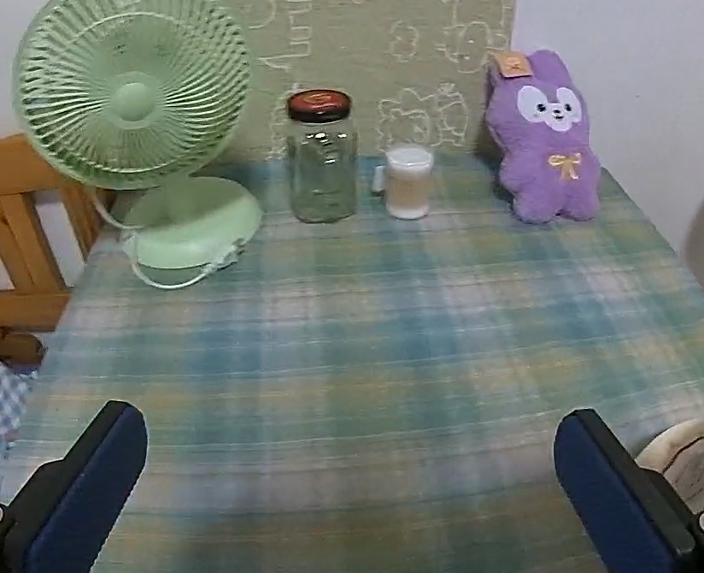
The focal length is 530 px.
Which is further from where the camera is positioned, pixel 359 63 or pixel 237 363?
pixel 359 63

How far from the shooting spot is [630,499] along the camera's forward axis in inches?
3.04

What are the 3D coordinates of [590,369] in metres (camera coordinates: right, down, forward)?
(0.218, 0.077, 0.442)

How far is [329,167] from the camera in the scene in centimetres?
55.5

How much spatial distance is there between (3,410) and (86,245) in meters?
0.300

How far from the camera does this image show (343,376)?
44.4 centimetres

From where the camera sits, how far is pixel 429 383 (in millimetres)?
437

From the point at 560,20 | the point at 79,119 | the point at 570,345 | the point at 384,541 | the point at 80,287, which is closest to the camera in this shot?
the point at 384,541

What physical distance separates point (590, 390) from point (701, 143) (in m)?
0.599

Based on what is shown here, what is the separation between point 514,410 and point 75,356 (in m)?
0.403

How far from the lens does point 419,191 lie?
600 mm

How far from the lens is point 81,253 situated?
0.758m

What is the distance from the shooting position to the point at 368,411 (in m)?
0.416

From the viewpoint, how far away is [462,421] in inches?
16.00

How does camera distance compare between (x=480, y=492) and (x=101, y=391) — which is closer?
(x=480, y=492)

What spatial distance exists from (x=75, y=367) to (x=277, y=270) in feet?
0.758

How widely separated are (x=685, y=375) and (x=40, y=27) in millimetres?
648

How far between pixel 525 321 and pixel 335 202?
0.831 feet

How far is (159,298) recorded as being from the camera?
51.7 centimetres

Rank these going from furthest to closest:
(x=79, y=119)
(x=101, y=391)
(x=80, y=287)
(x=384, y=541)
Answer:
(x=80, y=287), (x=101, y=391), (x=79, y=119), (x=384, y=541)

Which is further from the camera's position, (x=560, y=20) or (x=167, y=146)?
(x=560, y=20)

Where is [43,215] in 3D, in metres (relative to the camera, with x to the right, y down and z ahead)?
(-0.481, -0.104, 0.711)

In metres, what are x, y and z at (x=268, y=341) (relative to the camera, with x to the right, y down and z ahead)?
(-0.076, 0.051, 0.475)
